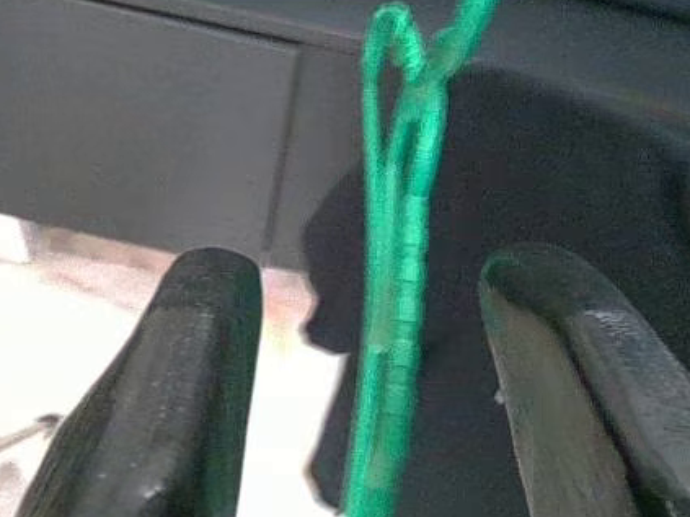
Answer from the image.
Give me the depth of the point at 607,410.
2.5 in
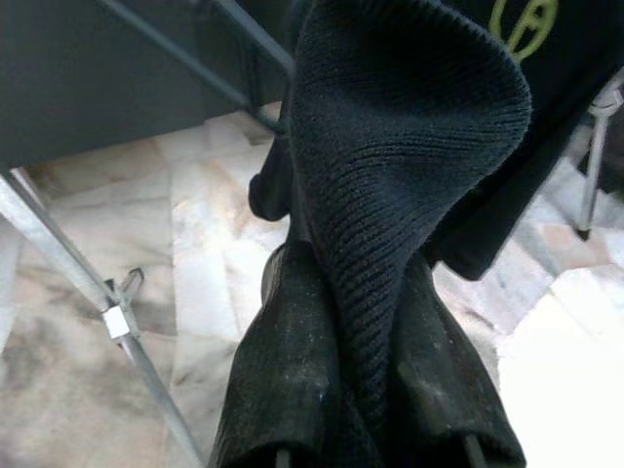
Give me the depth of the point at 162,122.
30.4 in
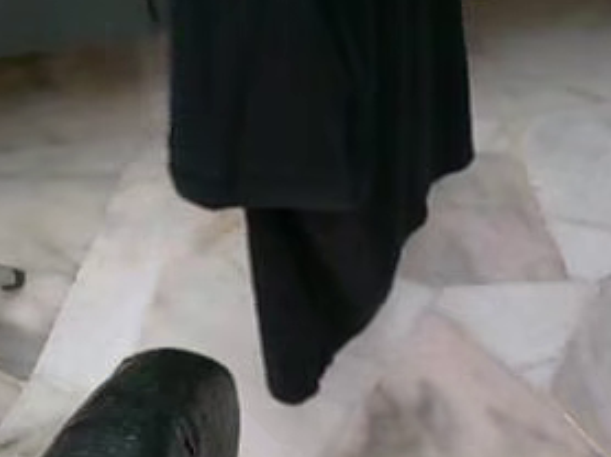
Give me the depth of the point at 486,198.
45.2 in
